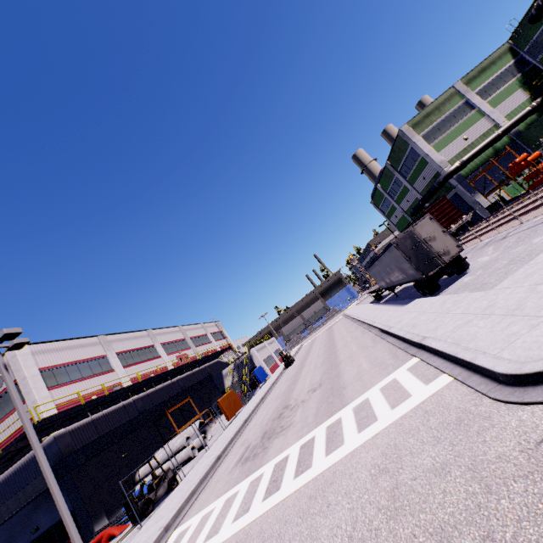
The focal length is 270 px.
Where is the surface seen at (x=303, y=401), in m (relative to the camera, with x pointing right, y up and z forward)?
(1.63, -6.66, 13.88)

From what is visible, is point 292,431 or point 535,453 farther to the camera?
point 292,431

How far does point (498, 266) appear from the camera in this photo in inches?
490

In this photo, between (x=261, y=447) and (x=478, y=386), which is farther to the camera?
(x=261, y=447)

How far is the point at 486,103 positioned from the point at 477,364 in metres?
41.3

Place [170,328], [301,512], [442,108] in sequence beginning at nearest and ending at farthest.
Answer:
[301,512]
[442,108]
[170,328]

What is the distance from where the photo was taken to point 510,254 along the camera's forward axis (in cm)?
1296

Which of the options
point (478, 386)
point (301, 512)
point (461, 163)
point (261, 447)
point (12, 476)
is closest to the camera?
point (478, 386)

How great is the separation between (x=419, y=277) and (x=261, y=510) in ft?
46.5

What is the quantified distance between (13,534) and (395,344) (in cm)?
2919

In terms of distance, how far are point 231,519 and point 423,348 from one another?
7.62 metres

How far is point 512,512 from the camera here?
2.97 meters

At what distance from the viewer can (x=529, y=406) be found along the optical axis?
408 cm

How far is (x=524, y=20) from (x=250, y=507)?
167 feet

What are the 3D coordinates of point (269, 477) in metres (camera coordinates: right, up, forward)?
(-0.06, -6.29, 8.30)

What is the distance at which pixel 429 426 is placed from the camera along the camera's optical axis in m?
5.26

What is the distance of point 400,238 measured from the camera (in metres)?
16.0

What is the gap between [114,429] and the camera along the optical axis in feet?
72.6

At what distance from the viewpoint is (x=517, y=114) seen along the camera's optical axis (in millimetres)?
31859

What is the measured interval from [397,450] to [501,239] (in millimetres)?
16496

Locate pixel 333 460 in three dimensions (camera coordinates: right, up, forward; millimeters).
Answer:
(1497, -4596, 6609)

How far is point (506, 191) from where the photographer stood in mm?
30984

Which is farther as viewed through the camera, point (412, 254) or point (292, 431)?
point (412, 254)
